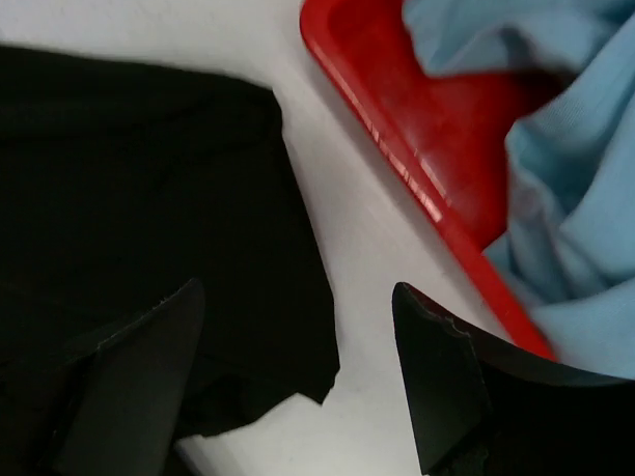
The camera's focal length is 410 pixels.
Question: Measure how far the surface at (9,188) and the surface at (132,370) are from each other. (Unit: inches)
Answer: That's roughly 10.3 in.

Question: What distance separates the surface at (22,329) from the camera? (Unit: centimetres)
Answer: Roughly 30.0 cm.

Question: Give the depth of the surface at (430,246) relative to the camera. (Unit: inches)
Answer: Its depth is about 11.9 in.

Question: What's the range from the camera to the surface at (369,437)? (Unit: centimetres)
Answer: Looks like 33.1 cm.

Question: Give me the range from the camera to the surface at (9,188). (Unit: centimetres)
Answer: The surface at (9,188) sits about 27.6 cm away.

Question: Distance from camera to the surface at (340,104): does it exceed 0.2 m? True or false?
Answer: True

